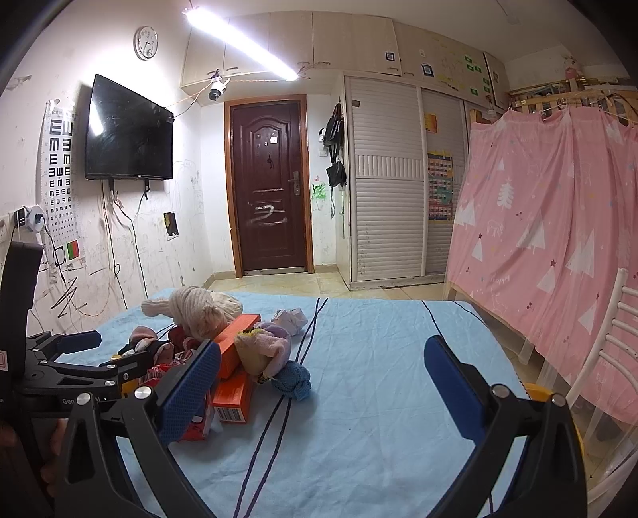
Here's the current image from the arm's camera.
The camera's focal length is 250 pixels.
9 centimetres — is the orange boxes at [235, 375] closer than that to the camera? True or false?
false
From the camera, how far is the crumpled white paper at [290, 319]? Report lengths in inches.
Close to 11.5 inches.
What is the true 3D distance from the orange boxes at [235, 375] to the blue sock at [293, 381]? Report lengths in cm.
5.1 centimetres or so.
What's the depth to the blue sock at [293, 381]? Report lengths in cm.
It's about 19.2 centimetres away.
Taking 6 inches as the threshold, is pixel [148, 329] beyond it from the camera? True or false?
true
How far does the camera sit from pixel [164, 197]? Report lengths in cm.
Pixel [164, 197] sits about 154.4 centimetres away.
